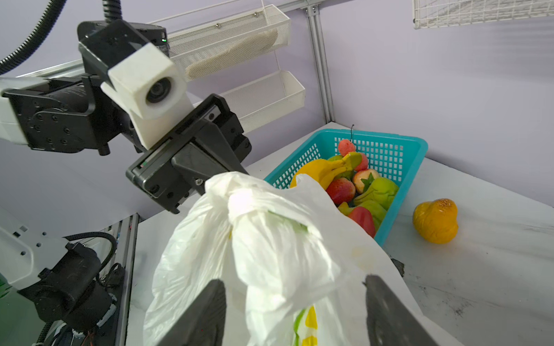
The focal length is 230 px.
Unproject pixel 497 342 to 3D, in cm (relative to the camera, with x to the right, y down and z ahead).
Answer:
(26.4, 18.8, 27.6)

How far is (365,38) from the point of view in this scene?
1.928ft

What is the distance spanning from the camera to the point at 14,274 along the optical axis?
0.367m

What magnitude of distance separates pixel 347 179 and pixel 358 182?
0.028m

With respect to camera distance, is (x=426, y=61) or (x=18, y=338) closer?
(x=426, y=61)

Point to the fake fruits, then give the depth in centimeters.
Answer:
[359,182], 49.1 centimeters

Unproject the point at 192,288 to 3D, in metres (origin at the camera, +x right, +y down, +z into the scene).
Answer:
(-0.049, 0.064, 0.147)

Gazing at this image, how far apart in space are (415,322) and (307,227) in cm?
4.3

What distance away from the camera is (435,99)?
492 millimetres

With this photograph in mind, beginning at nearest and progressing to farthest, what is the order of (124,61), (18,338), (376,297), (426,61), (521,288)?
1. (376,297)
2. (124,61)
3. (521,288)
4. (426,61)
5. (18,338)

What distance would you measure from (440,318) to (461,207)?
210 mm

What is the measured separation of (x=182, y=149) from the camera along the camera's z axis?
0.626ft

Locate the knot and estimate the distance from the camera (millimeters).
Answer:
(251, 206), 101 millimeters

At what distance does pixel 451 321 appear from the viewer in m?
0.305

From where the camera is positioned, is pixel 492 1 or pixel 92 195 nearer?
pixel 492 1

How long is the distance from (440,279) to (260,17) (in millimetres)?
703

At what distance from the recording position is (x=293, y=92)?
68.5 cm

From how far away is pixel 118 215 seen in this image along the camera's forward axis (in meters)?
0.728

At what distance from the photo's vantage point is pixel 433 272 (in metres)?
0.356
